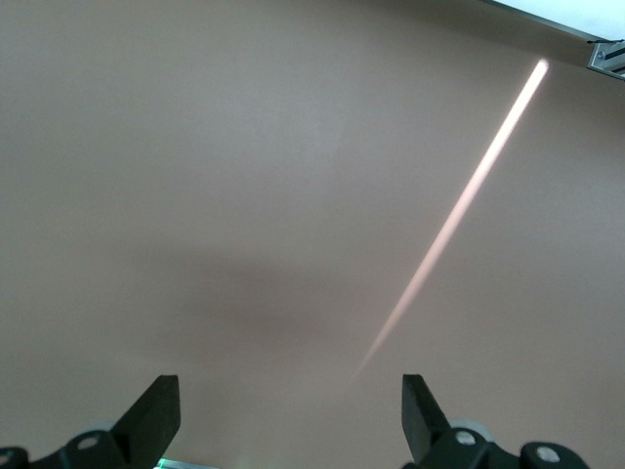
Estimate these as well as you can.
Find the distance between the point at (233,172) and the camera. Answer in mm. 627 mm
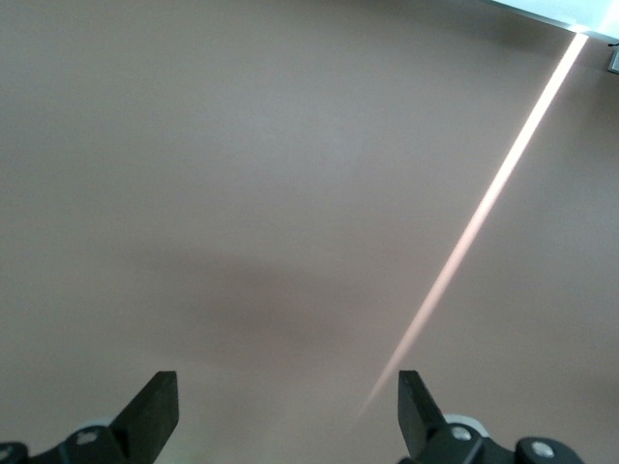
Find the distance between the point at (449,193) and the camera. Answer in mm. 650 mm
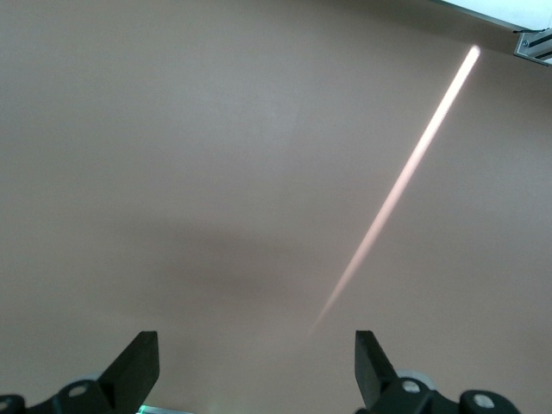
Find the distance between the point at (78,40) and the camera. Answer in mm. 577 mm
